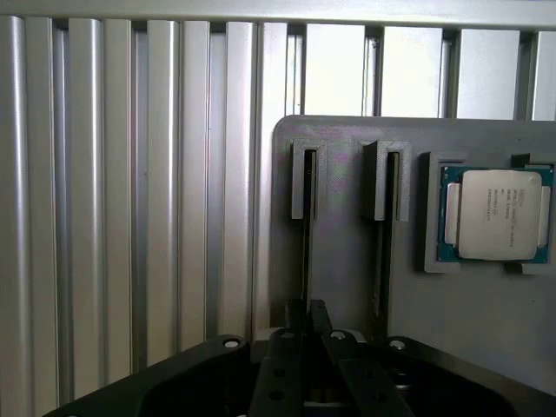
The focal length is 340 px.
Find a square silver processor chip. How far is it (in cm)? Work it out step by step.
Position in the image: (500, 199)
Opposite edges: (496, 259), (502, 170)
Apparent span = sqrt((502 - 496)**2 + (259 - 170)**2) = 89 px
Real span ~ 4.2 cm
Distance from the camera = focal length * real span / apparent span = 340 * 4.2 / 89 = 16.0 cm
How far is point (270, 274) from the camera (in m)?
0.181
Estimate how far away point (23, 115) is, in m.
0.178
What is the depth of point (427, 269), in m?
0.165
